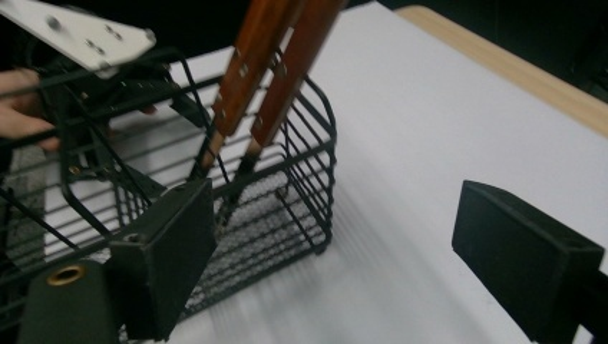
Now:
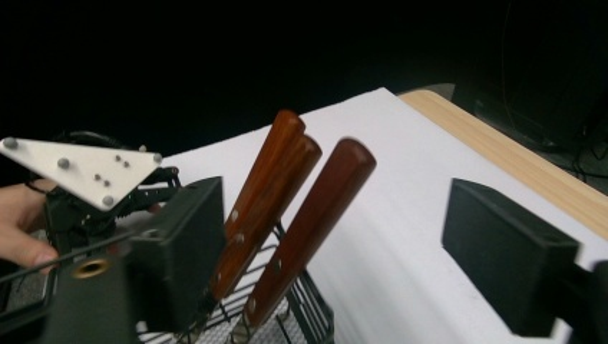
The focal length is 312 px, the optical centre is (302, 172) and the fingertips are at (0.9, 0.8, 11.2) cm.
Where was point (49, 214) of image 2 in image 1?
[44, 93]
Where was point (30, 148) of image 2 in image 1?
[16, 3]
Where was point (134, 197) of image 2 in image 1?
[128, 85]
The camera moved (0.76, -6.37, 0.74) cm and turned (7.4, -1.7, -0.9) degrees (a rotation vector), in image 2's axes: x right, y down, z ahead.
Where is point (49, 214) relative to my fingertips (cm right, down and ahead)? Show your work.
Match in image 1: (44, 93)
Lens distortion: small
Corrected for the turn = (44, 93) rotated by (-7.4, 1.7, 0.9) degrees = (66, 132)
Shift in y = 132 - 214 = -82 px
Pixels from centre = 132 - 172 = -40 px
Depth = (focal length × move down - pixels from centre × move ahead) / shift = (312 × (-6.37) - (-40) × 0.74) / (-82) = (-1987.44 - (-29.6)) / (-82) = -1957.84 / (-82) = 23.9 cm
Right of the camera ≈ -19.6 cm
Down from the camera ≈ 3.2 cm
From the fingertips = (right, down, depth) - fingertips = (-19.6, 3.2, 23.9) - (0.9, 0.8, 11.2) = (-20.5, 2.4, 12.7) cm
Would the fingertips close on that exact spot? no
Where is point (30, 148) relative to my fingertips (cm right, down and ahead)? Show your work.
Match in image 1: (16, 3)
Lens distortion: small
Corrected for the turn = (16, 3) rotated by (-7.4, 1.7, 0.9) degrees = (50, 51)
Shift in y = 51 - 148 = -97 px
Pixels from centre = 51 - 172 = -121 px
Depth = (focal length × move down - pixels from centre × move ahead) / shift = (312 × (-6.37) - (-121) × 0.74) / (-97) = (-1987.44 - (-89.54)) / (-97) = -1897.9 / (-97) = 19.6 cm
Right of the camera ≈ -17.3 cm
Down from the camera ≈ -1.6 cm
From the fingertips = (right, down, depth) - fingertips = (-17.3, -1.6, 19.6) - (0.9, 0.8, 11.2) = (-18.2, -2.4, 8.4) cm
Would the fingertips close on that exact spot? no
